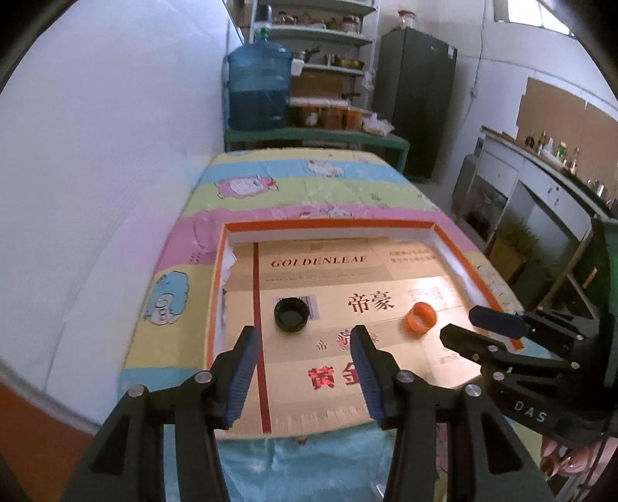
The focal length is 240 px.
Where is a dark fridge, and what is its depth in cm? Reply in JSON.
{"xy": [417, 104], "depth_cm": 147.9}
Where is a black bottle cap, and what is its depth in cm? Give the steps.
Location: (292, 315)
Opposite edges: (291, 297), (291, 333)
Apparent span = 333 - 297 = 36 px
Physical span: about 3.2 cm
Distance from the camera = focal length * physical span / apparent span = 240 * 3.2 / 36 = 21.3 cm
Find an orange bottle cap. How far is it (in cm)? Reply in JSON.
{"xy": [421, 317], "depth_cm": 21.2}
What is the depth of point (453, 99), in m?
1.469
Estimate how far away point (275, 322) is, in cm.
20.6
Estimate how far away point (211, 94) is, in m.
0.517
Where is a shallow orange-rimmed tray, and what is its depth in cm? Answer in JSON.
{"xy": [328, 224], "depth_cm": 29.3}
